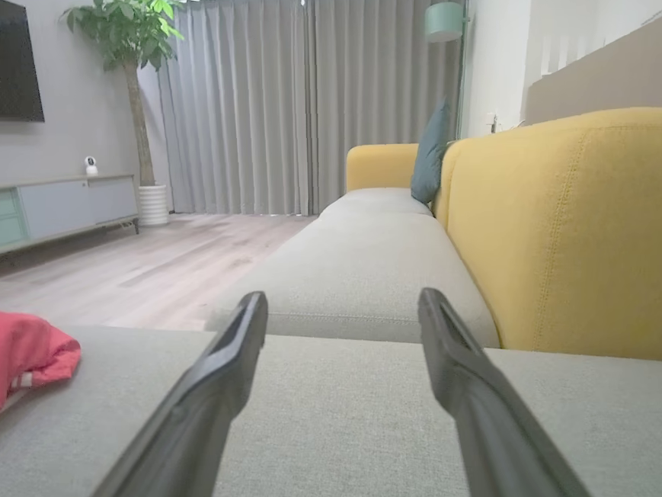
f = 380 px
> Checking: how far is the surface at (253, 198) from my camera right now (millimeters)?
From the viewpoint of this photo, the surface at (253, 198) is 4025 millimeters away.
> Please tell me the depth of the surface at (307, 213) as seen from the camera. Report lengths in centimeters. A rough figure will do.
From where the picture was taken, the surface at (307, 213) is about 392 centimeters away.
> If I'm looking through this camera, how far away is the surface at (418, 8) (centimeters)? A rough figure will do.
From the lens, the surface at (418, 8) is about 340 centimeters away.
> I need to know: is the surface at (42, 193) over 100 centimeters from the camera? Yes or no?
Yes.
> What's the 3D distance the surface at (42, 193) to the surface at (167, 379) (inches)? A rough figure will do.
Measured in 3D, the distance from the surface at (42, 193) to the surface at (167, 379) is 97 inches.
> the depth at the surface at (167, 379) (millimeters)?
In camera coordinates, the surface at (167, 379) has a depth of 404 millimeters.
